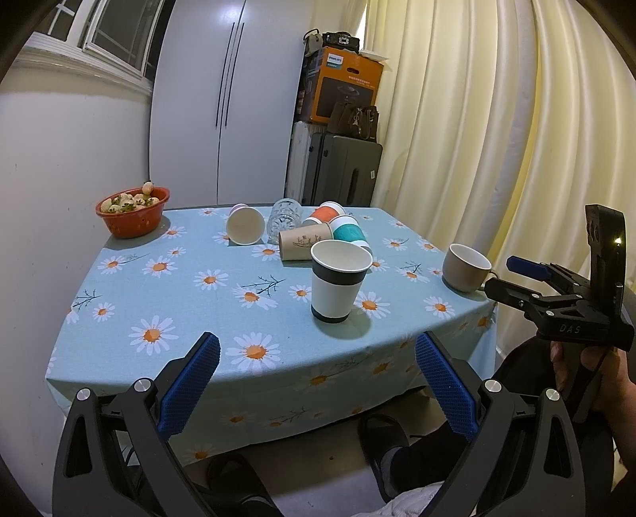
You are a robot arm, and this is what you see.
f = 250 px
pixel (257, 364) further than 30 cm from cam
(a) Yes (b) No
b
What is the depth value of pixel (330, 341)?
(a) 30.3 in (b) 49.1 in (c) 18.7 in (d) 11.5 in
d
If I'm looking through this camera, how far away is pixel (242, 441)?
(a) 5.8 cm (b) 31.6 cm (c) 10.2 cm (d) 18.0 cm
b
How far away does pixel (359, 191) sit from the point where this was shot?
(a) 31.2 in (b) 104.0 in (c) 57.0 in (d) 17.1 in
c
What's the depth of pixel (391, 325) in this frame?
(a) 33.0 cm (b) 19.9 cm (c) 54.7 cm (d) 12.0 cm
a
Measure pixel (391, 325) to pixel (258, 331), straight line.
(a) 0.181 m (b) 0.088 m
a
